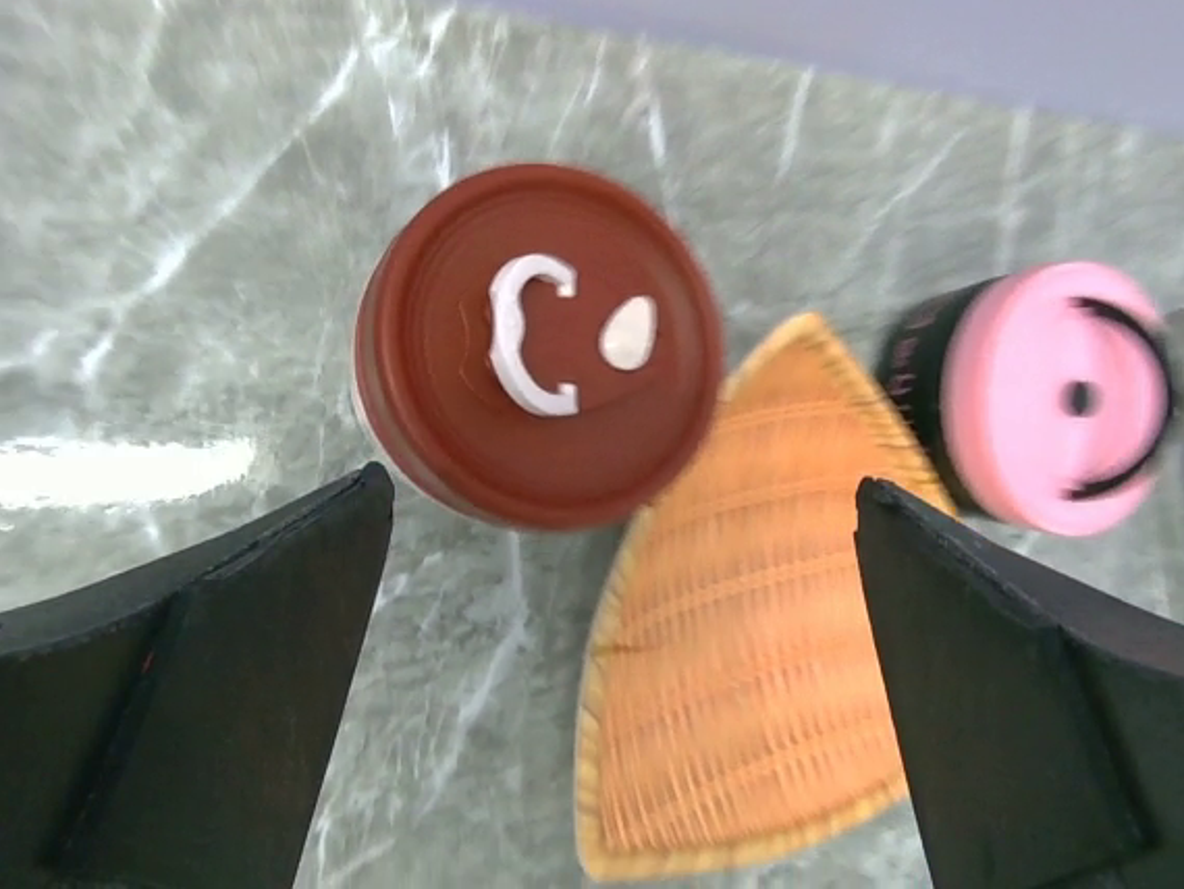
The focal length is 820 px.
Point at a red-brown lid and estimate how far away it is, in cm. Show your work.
Pixel: (460, 358)
Edge pixels: (379, 266), (706, 430)
Size in the image = sqrt((706 - 379)^2 + (430 - 266)^2) = 366 px
Physical size ≈ 11.2 cm
Distance = focal length * physical size / size in the image = 820 * 11.2 / 366 = 25.1 cm
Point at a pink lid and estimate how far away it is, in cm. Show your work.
Pixel: (1056, 391)
Edge pixels: (1055, 264), (1055, 532)
Size in the image = 532 - 264 = 268 px
Physical size ≈ 11.7 cm
Distance = focal length * physical size / size in the image = 820 * 11.7 / 268 = 35.8 cm
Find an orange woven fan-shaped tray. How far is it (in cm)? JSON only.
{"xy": [736, 742], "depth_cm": 35.2}
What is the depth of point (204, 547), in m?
0.104
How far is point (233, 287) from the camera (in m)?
0.298
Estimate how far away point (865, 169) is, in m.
0.421
